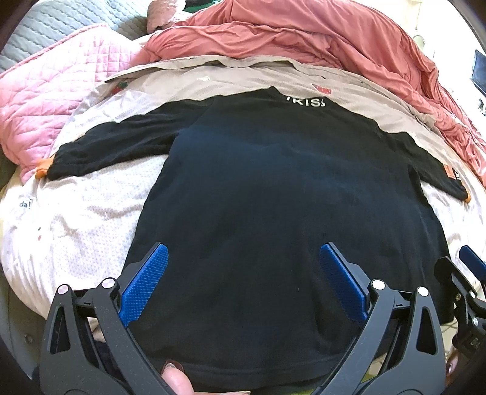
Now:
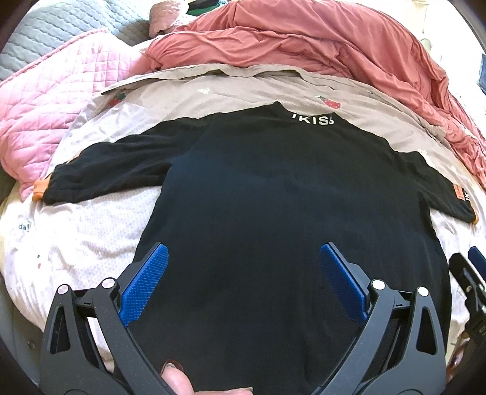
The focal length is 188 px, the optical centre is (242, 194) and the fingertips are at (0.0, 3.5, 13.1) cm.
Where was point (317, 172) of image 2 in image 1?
[312, 143]
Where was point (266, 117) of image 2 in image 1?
[263, 98]
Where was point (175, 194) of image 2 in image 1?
[181, 157]
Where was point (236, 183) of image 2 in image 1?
[238, 149]
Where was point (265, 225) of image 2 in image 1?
[266, 182]
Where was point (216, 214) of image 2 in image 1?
[220, 173]
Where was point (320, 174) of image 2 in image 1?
[314, 144]
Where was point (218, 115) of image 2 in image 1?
[219, 97]
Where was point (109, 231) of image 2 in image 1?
[116, 194]
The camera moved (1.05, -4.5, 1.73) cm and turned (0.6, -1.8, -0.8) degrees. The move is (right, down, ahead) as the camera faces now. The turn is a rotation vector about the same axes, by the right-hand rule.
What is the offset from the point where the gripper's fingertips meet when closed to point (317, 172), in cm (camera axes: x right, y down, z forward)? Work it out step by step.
In image 1: (312, 143)
Lens distortion: too large to triangulate
Depth by eye: about 24.6 cm
Right of the camera: about 10.5 cm
Down from the camera: about -3.0 cm
From the fingertips = (right, down, depth) - fingertips = (10.5, -3.0, 24.6) - (0.0, 3.5, 13.1) = (10.5, -6.5, 11.5) cm
Would closing now pinch that exact spot? no
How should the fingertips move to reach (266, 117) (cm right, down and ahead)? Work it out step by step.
In image 1: (263, 98)
Lens distortion: too large to triangulate
Depth by eye: about 32.1 cm
Right of the camera: about 4.4 cm
Down from the camera: about -14.0 cm
From the fingertips = (right, down, depth) - fingertips = (4.4, -14.0, 32.1) - (0.0, 3.5, 13.1) = (4.4, -17.5, 19.0) cm
Would closing now pinch that exact spot? no
